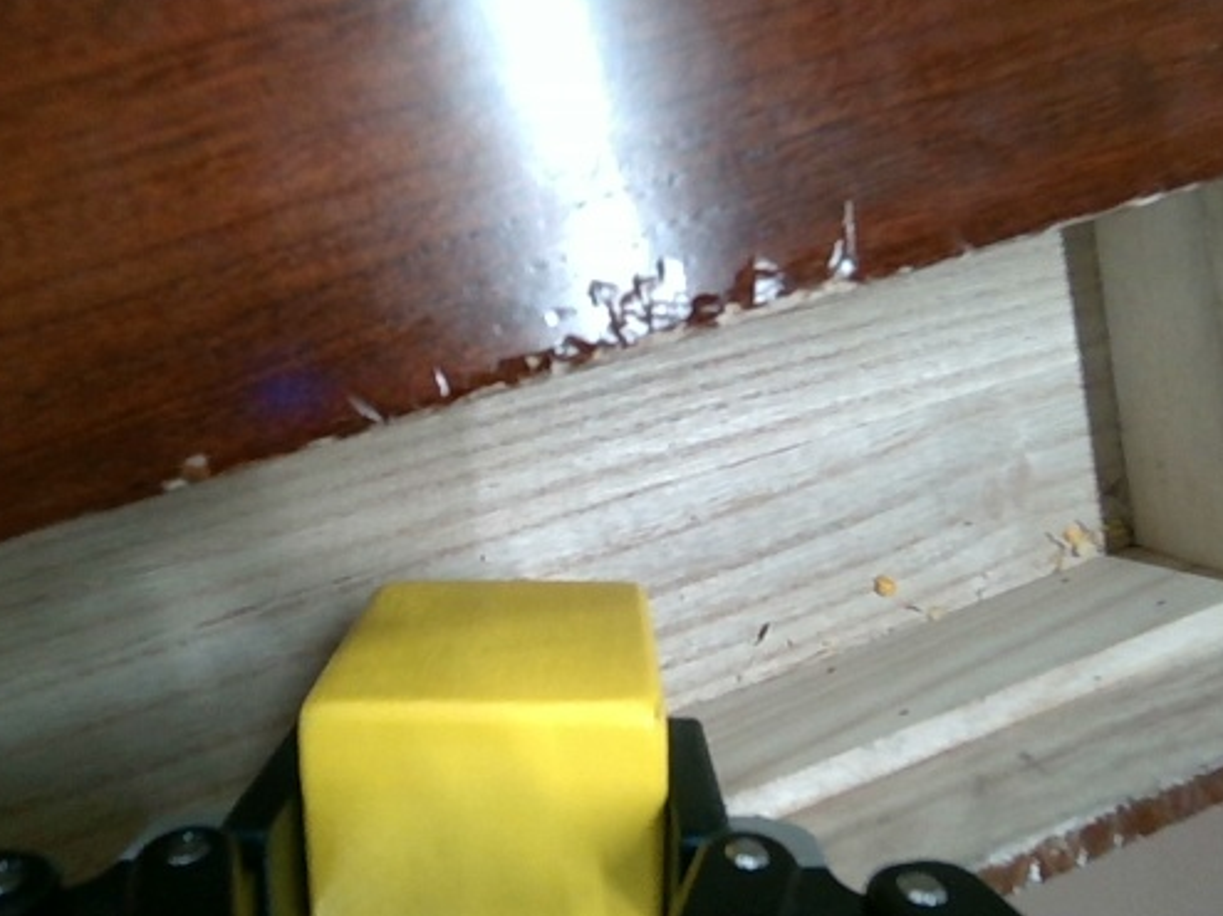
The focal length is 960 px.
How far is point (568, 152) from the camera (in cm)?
12.2
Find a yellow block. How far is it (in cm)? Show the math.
Pixel: (486, 741)
Edges: (305, 798), (664, 798)
Span in the image = 664 - 305 = 359 px
Actual span ~ 4.8 cm
Depth = focal length * actual span / span in the image = 960 * 4.8 / 359 = 12.8 cm
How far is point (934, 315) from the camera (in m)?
0.236
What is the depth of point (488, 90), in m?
0.120
